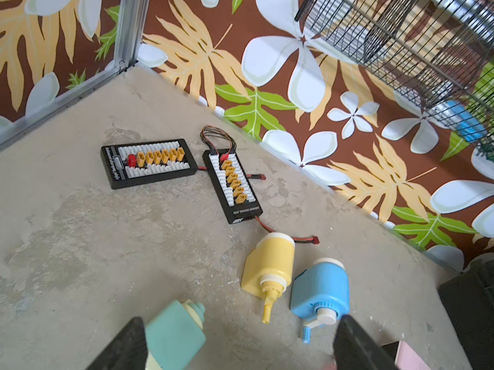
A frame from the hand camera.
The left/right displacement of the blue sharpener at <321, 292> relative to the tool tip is 11 cm right.
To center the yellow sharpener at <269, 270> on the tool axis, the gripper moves 3 cm right and 18 cm down.
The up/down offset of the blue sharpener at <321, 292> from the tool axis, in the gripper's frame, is 22 cm down.
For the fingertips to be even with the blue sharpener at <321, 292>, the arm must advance 21 cm.
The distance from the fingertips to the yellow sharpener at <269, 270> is 28 cm.
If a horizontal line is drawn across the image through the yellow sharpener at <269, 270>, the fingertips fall below it.
